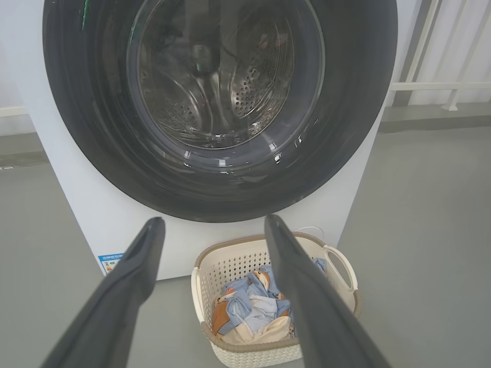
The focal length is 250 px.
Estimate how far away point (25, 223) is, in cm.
78.4
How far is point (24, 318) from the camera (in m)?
0.530
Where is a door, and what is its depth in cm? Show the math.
Position in the image: (99, 128)
Opposite edges: (59, 111), (378, 111)
Span in the image = 378 − 59 = 319 px
Actual span ≈ 46.0 cm
Distance from the camera = focal length × actual span / span in the image = 250 × 46.0 / 319 = 36.1 cm
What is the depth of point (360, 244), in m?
0.694
